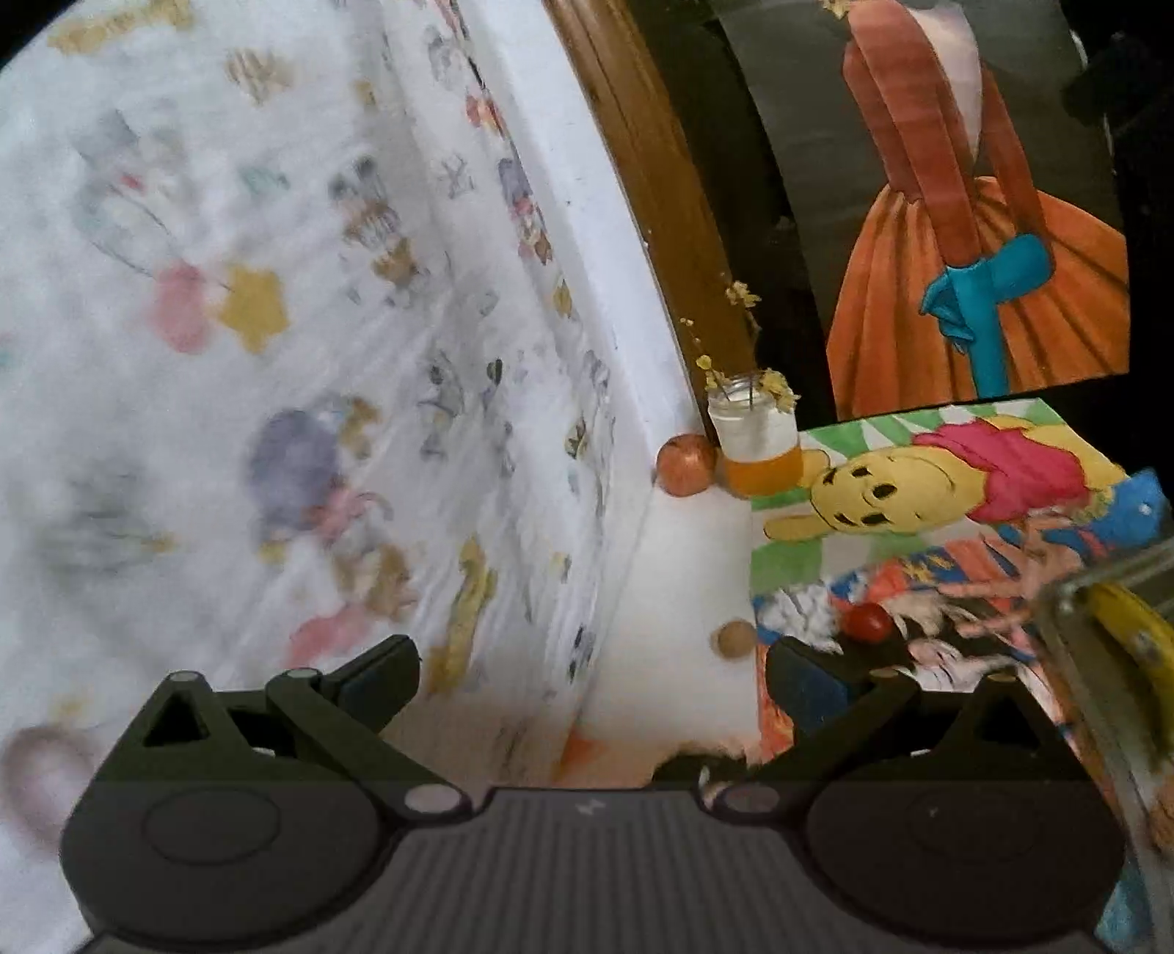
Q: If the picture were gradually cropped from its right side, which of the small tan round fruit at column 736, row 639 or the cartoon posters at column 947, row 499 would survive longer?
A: the small tan round fruit
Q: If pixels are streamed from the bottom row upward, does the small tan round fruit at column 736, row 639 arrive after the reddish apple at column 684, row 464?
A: no
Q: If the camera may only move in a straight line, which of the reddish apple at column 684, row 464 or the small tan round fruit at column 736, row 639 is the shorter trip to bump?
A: the small tan round fruit
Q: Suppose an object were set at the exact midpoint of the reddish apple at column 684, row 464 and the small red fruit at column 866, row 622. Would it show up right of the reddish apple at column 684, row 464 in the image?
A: yes
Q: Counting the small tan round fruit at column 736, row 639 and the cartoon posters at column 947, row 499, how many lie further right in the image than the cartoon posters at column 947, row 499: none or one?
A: none
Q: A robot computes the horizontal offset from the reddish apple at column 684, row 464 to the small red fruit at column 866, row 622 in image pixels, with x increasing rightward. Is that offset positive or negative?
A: positive
